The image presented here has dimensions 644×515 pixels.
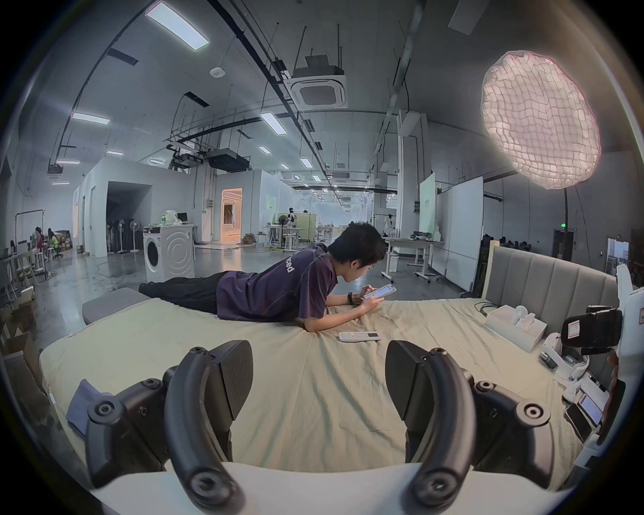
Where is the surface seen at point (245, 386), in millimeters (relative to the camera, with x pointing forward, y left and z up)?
(90, 45, -76)

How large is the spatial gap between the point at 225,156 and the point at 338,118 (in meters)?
4.074

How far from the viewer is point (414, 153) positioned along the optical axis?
5.074 meters

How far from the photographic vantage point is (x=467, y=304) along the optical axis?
0.869m

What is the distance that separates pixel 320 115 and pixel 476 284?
21.284 ft

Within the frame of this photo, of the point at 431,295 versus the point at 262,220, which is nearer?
the point at 431,295

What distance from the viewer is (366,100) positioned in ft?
13.398

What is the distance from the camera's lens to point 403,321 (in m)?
0.742

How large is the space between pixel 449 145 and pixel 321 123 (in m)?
4.595

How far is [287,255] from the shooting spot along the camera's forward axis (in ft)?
16.474

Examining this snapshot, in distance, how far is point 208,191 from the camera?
6293mm

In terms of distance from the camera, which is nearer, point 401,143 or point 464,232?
point 464,232

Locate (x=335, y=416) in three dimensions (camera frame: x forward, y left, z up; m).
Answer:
(0.308, -0.028, -0.330)

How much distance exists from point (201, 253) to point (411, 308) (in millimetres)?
5556

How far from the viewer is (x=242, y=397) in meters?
0.084

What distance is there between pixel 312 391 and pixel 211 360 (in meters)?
0.413

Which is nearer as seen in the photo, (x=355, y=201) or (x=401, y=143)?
(x=401, y=143)

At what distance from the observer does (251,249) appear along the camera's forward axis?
5.600 m

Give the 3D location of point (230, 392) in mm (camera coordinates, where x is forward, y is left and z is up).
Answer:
(73, 46, -68)

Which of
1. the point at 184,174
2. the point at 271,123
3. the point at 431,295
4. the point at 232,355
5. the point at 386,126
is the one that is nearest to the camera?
the point at 232,355

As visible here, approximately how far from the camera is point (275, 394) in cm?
36.3

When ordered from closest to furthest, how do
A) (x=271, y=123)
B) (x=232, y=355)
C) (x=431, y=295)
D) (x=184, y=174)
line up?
(x=232, y=355) → (x=431, y=295) → (x=271, y=123) → (x=184, y=174)

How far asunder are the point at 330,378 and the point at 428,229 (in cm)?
406.4
